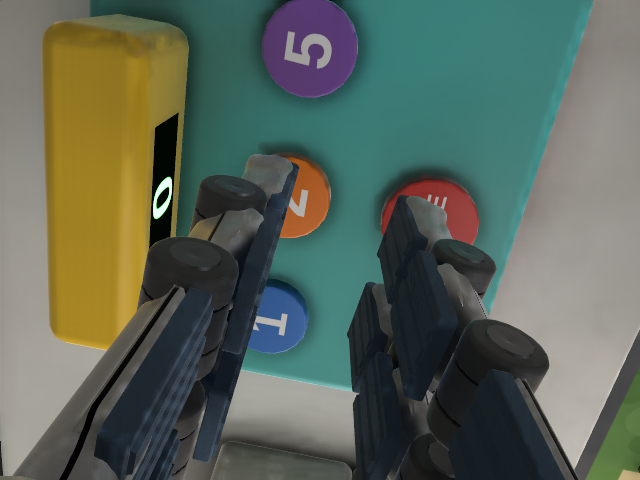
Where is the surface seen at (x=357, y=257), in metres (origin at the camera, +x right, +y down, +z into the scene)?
(0.017, 0.008, 0.258)

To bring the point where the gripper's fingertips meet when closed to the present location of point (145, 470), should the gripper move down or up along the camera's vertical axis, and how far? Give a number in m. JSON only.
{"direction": "down", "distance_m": 0.017}

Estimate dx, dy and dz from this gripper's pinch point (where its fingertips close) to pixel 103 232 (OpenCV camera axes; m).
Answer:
(-0.075, -0.015, 0.054)

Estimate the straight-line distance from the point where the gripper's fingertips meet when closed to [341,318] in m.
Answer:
0.13

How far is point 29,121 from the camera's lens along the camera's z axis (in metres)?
0.34

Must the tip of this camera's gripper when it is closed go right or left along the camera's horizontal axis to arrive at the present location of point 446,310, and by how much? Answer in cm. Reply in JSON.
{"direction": "right", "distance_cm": 2.2}

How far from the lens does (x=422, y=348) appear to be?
4.20 inches

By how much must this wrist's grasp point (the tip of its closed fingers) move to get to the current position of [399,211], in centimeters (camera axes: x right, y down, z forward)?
(2.0, -2.0, 0.3)

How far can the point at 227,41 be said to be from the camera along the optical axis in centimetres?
22.6

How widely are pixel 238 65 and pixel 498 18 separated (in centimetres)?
9.9

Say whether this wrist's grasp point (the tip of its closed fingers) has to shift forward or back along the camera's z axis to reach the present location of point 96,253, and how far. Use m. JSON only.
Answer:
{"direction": "forward", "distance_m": 0.057}

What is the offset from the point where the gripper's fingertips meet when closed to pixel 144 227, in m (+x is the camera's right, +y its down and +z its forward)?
(-0.063, -0.017, 0.060)

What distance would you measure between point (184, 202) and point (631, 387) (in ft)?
4.02

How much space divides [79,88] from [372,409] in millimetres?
133

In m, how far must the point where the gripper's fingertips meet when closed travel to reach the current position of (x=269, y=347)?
0.13

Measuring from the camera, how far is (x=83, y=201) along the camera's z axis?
198 millimetres

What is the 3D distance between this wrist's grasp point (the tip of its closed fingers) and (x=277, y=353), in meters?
0.14

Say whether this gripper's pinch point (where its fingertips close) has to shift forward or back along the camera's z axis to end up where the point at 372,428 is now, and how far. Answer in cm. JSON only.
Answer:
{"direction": "back", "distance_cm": 2.3}

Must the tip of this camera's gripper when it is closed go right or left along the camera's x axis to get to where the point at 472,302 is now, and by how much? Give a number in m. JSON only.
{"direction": "right", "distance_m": 0.029}

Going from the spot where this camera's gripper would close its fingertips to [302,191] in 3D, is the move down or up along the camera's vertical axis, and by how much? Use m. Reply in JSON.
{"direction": "up", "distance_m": 0.032}
